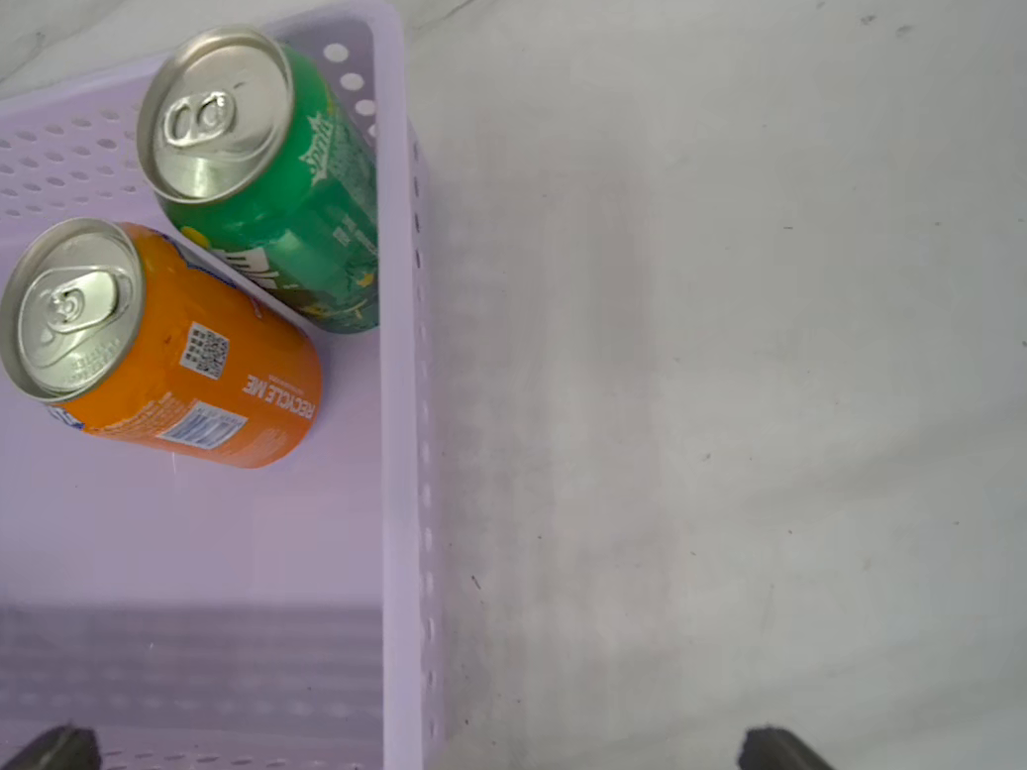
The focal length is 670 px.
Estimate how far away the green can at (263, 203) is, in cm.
20.1
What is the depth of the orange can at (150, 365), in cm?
20.4
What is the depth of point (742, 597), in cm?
23.1
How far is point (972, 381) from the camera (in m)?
0.224
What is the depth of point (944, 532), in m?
0.218
